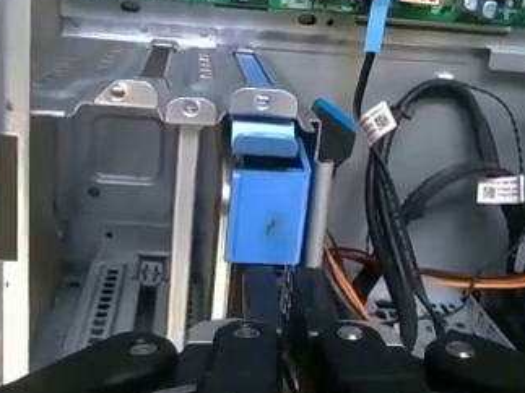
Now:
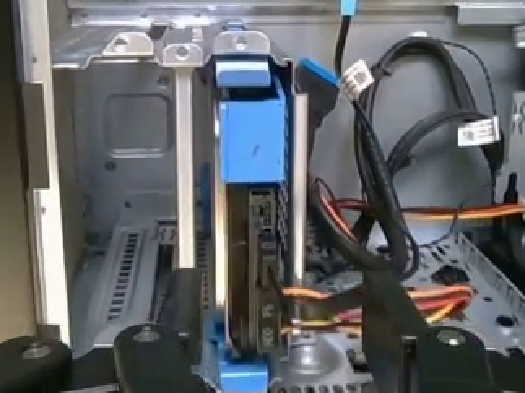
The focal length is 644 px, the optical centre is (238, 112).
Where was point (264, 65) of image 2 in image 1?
[289, 131]
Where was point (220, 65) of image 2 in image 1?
[236, 127]
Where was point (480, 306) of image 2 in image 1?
hidden
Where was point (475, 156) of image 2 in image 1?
[493, 213]
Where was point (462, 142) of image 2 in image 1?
[482, 198]
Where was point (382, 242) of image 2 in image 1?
[384, 297]
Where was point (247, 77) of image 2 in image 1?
[269, 145]
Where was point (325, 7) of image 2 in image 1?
[345, 37]
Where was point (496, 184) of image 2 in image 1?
[518, 251]
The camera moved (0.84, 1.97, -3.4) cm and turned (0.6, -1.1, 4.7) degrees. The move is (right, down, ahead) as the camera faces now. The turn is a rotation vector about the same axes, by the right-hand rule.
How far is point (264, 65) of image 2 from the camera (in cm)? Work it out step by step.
Match in image 1: (289, 131)
Lens distortion: small
Corrected for the turn = (289, 131) rotated by (-0.6, 1.1, -4.7) degrees = (303, 133)
Shift in y = 133 - 65 = 68 px
Pixels from centre = 133 - 112 = 21 px
Depth = (focal length * move down - pixels from centre * move ahead) / shift = (644 * 1.97 - 21 * (-3.4)) / 68 = (1268.68 - (-71.4)) / 68 = 1340.08 / 68 = 19.7 cm
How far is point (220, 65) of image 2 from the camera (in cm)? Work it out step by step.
Match in image 1: (236, 127)
Lens distortion: small
Corrected for the turn = (236, 127) rotated by (-0.6, 1.1, -4.7) degrees = (250, 133)
Shift in y = 133 - 65 = 68 px
Pixels from centre = 133 - 112 = 21 px
Depth = (focal length * move down - pixels from centre * move ahead) / shift = (644 * 1.97 - 21 * (-3.4)) / 68 = (1268.68 - (-71.4)) / 68 = 1340.08 / 68 = 19.7 cm
